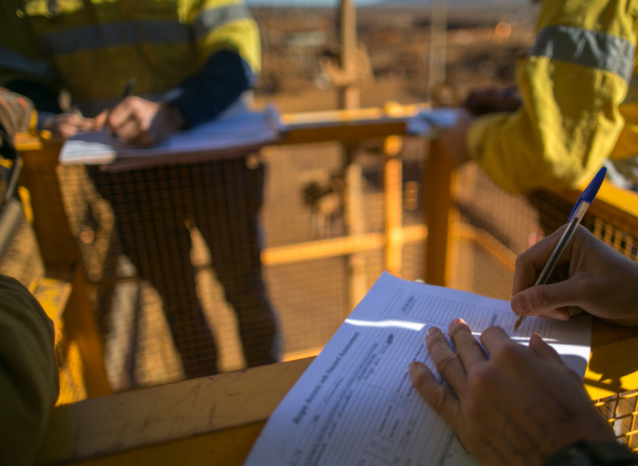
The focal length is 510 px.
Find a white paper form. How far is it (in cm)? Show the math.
Pixel: (180, 143)
Endpoints: (61, 159), (285, 128)
Apparent size = sqrt((285 - 61)^2 + (159 - 128)^2) = 226 px
Physical size: about 38.0 cm
Depth = focal length * physical size / apparent size = 510 * 38.0 / 226 = 85.8 cm
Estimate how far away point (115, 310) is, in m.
1.171
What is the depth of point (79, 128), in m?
0.914
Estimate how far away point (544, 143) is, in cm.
73.4
